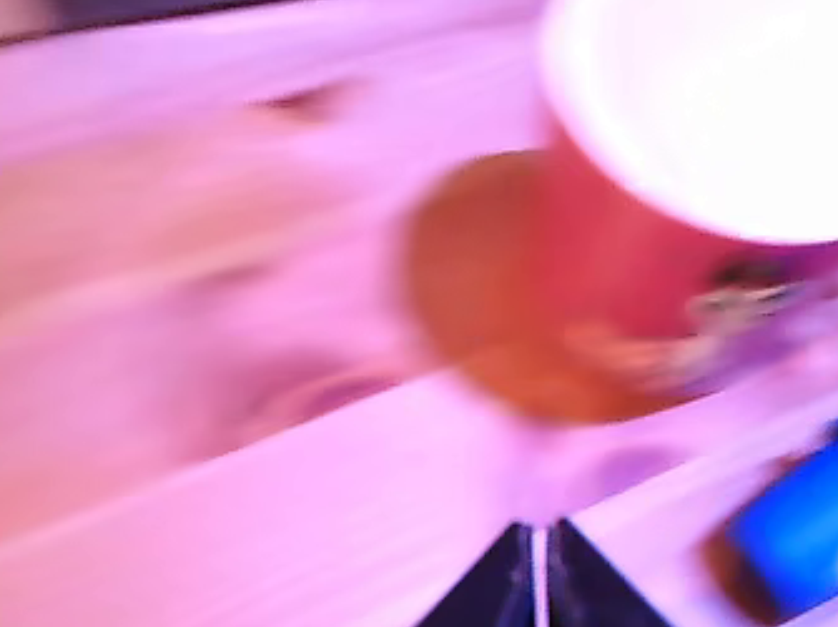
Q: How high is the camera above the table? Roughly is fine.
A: 249 mm
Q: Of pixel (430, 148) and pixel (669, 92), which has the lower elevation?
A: Pixel (430, 148)
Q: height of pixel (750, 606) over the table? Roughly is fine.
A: 0 mm
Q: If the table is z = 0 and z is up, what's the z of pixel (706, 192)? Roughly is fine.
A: 82 mm
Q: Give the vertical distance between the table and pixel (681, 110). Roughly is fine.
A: 78 mm
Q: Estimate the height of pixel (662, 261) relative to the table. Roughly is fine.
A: 65 mm
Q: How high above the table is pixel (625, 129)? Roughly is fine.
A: 82 mm
